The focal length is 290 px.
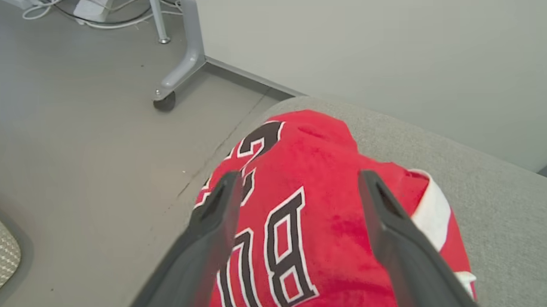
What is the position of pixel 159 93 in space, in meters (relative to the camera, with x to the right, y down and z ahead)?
(-0.288, -0.152, 0.781)

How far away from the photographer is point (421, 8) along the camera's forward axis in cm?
49.0

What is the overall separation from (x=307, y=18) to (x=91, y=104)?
0.610 m

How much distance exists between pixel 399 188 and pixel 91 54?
1.025m

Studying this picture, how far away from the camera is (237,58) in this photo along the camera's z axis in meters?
0.795

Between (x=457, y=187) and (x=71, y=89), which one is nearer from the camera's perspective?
(x=457, y=187)

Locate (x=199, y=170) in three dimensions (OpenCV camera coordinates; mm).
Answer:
(-173, 41, 714)

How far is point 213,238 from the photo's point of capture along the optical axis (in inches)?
3.12

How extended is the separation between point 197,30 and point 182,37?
10.68 inches

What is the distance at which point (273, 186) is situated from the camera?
172 millimetres

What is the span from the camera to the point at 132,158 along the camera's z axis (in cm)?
72.8

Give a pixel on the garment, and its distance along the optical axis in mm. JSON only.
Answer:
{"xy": [319, 239], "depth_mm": 151}

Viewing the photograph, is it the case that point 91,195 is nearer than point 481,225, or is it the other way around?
point 481,225

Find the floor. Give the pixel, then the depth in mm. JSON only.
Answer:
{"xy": [73, 127], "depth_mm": 776}

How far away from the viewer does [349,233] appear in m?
0.154

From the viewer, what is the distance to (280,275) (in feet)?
0.500

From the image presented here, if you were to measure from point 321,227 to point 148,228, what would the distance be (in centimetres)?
56.5

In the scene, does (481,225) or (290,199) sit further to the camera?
(481,225)

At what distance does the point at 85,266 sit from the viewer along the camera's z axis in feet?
1.910
